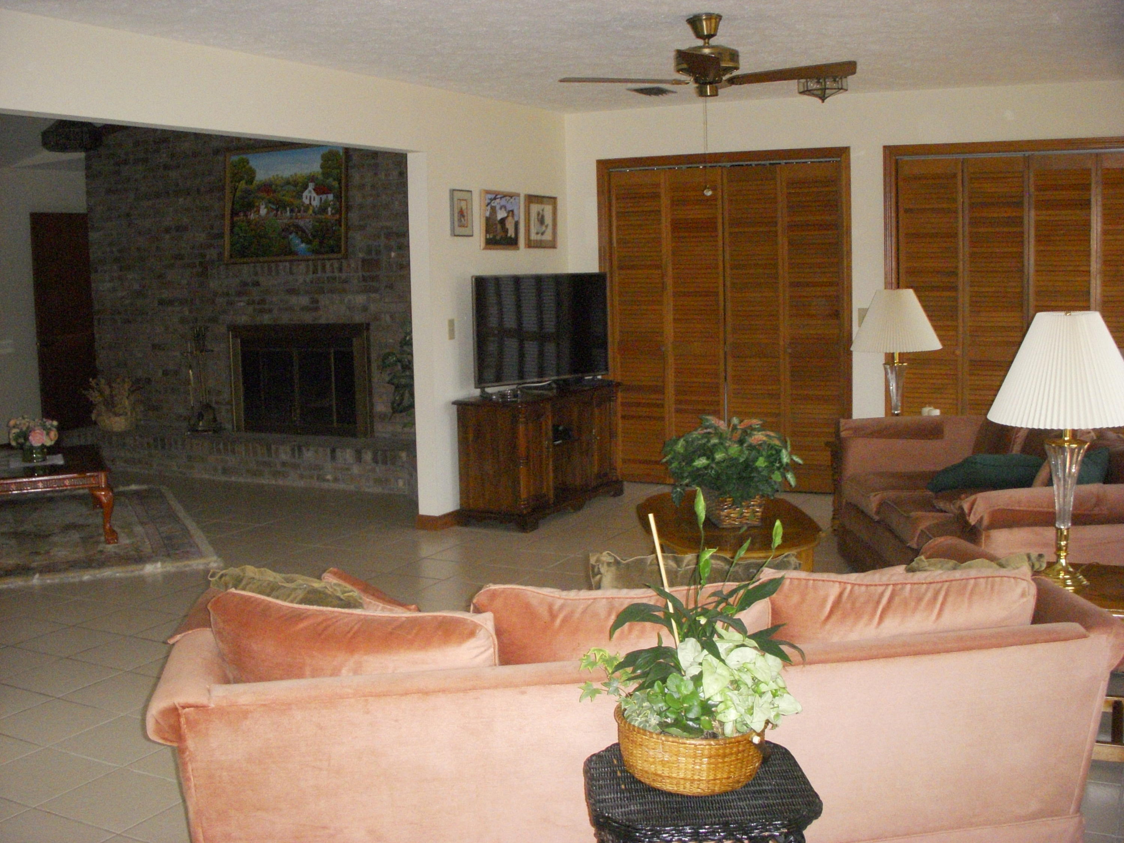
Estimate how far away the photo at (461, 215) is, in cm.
685.4
